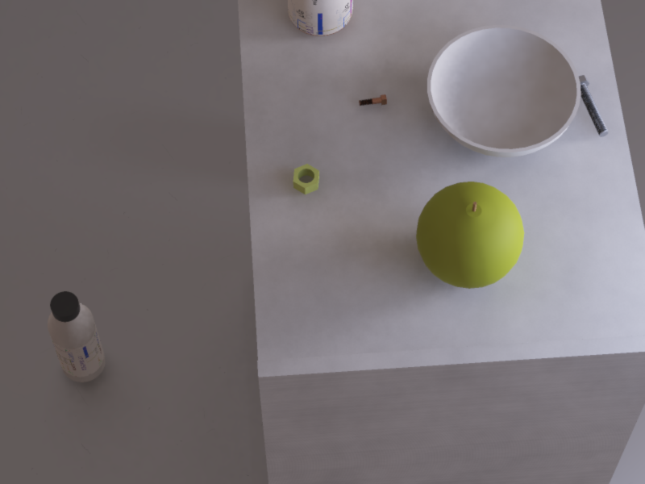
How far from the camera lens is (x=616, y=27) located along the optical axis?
202.8 centimetres

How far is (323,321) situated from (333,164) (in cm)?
13.7

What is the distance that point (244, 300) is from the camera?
184.3cm

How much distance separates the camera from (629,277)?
1.195 m

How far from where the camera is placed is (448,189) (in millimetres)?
1159

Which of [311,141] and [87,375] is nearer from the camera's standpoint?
[311,141]

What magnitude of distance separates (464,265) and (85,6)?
1046 millimetres

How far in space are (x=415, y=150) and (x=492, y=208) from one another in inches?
5.02

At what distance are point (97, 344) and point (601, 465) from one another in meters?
0.624

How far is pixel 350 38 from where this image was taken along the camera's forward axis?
1.301m

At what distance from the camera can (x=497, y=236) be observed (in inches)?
44.72

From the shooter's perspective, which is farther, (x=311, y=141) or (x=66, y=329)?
(x=66, y=329)

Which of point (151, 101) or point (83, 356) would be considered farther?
point (151, 101)

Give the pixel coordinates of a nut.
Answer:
(305,172)

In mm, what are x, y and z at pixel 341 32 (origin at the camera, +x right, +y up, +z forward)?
(16, 172, 1304)

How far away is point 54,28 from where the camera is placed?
2031mm

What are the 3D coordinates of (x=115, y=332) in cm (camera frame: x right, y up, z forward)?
(-23.7, -10.4, 182.4)

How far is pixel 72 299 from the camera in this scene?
167.9cm
